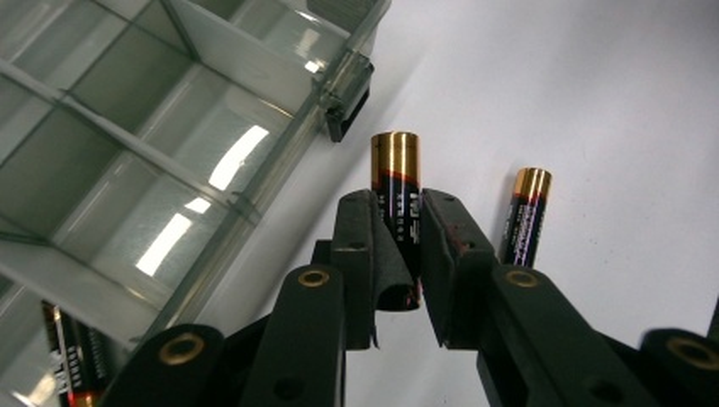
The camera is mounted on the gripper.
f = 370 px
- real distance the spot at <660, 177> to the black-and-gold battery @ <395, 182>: 26 cm
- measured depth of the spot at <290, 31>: 24 cm
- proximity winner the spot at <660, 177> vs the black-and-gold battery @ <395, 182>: the black-and-gold battery @ <395, 182>
